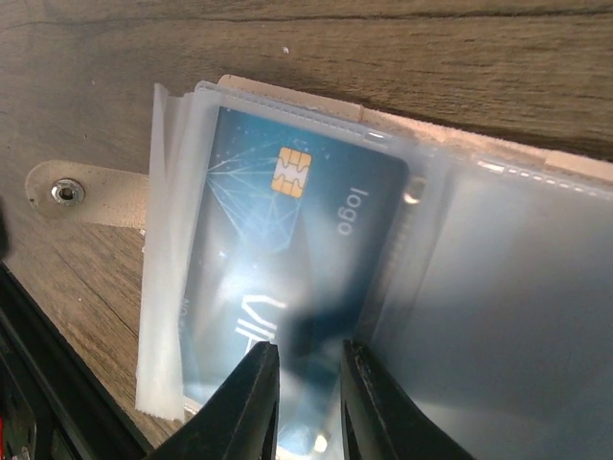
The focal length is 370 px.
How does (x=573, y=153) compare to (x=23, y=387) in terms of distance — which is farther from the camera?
(x=23, y=387)

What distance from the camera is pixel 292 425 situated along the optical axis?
0.334ft

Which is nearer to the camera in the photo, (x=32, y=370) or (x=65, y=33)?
(x=65, y=33)

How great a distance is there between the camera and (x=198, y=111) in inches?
3.92

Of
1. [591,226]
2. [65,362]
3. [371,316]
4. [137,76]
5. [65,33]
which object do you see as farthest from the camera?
[65,362]

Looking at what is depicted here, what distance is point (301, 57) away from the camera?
0.11 metres

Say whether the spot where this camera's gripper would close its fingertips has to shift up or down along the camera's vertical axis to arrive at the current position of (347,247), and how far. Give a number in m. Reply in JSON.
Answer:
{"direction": "up", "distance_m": 0.030}

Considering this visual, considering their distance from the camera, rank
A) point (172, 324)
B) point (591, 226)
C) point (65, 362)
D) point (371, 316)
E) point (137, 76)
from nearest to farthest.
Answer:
point (591, 226) → point (371, 316) → point (172, 324) → point (137, 76) → point (65, 362)

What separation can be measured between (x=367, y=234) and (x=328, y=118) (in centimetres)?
3.0

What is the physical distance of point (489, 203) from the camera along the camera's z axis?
0.07 metres

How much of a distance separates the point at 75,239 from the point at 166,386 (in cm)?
13.8

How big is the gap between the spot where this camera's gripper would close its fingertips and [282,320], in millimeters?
14

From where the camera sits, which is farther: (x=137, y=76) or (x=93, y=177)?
(x=137, y=76)

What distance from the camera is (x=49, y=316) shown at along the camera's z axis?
0.801ft

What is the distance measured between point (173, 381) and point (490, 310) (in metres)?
0.10

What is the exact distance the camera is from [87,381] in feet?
0.76

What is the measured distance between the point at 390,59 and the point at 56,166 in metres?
0.11

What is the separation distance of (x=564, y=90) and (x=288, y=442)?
10.6 centimetres

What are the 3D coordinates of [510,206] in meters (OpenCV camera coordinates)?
(0.040, -0.005, 0.072)

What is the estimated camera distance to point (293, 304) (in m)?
0.10

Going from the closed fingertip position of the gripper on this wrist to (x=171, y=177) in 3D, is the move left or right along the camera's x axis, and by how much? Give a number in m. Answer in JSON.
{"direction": "left", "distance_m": 0.040}

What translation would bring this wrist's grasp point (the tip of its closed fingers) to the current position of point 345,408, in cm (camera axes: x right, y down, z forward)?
(0.8, 0.8, -0.7)

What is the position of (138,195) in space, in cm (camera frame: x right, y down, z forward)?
(-6.1, -1.3, 13.7)

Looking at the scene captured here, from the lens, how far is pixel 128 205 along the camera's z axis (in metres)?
0.14

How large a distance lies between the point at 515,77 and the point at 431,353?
0.06 m

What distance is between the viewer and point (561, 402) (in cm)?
6.9

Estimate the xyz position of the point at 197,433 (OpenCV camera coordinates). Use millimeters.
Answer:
(-16, 30, 55)
